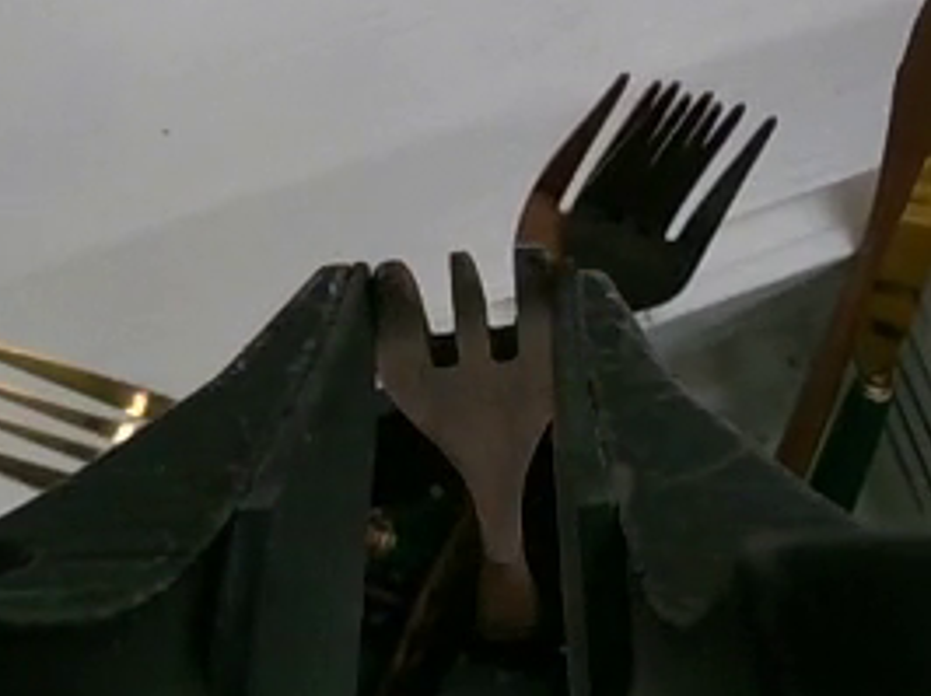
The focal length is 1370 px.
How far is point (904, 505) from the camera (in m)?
0.369
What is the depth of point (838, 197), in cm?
30.2
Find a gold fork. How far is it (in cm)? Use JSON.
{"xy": [50, 372], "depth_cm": 25.2}
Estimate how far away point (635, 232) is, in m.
0.264
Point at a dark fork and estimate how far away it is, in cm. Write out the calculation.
Location: (617, 232)
Edge pixels: (568, 137), (718, 222)
Span in the image = √((718 − 568)² + (222 − 137)²) = 172 px
Real span ≈ 3.3 cm
Distance = focal length × real span ÷ span in the image = 1370 × 3.3 ÷ 172 = 26.3 cm
